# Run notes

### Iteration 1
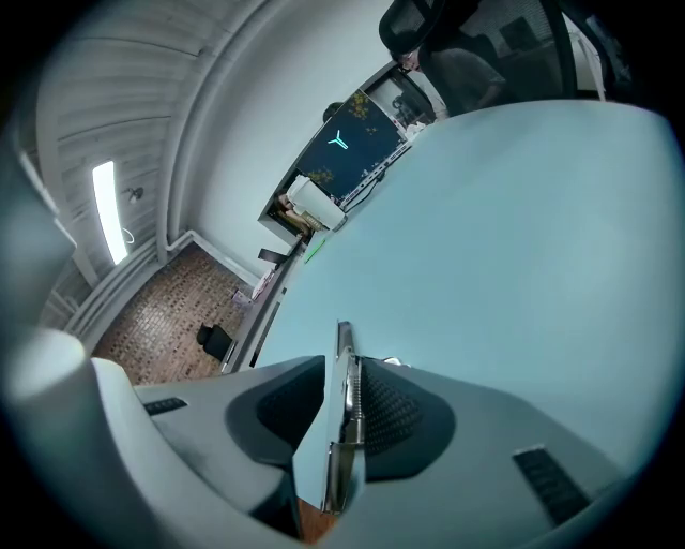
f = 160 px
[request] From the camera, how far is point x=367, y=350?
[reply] Point x=367, y=350 has a depth from the camera of 0.148 m.
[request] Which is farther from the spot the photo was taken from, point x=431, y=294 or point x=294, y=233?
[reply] Looking at point x=431, y=294 and point x=294, y=233, the one further back is point x=294, y=233.
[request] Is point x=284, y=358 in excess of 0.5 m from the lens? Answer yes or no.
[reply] no
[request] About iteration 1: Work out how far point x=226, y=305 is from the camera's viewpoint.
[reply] Along the camera's viewing axis, point x=226, y=305 is 2.232 m out.
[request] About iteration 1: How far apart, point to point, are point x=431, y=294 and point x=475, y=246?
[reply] From point x=431, y=294 to point x=475, y=246 it is 0.059 m.

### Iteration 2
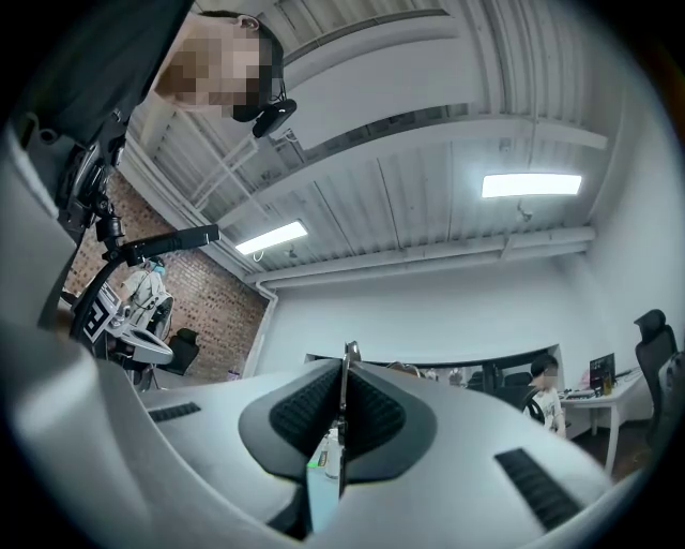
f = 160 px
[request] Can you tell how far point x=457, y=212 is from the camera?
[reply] In camera coordinates, point x=457, y=212 has a depth of 1.654 m.
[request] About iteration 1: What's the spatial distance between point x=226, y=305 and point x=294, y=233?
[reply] The real-world distance between point x=226, y=305 and point x=294, y=233 is approximately 1.597 m.
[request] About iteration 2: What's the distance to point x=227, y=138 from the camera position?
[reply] The distance from the camera to point x=227, y=138 is 1.210 m.
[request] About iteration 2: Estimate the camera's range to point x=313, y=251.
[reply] The depth of point x=313, y=251 is 2.657 m.
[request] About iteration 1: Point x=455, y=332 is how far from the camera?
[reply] The z-distance from the camera to point x=455, y=332 is 0.096 m.
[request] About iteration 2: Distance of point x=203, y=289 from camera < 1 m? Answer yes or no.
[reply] no
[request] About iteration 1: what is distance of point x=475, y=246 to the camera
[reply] The camera depth at point x=475, y=246 is 0.118 m.
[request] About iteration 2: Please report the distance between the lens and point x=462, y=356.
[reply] Point x=462, y=356 appears at a camera distance of 1.494 m.
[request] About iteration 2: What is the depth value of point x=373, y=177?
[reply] From where the picture was taken, point x=373, y=177 is about 1.538 m away.
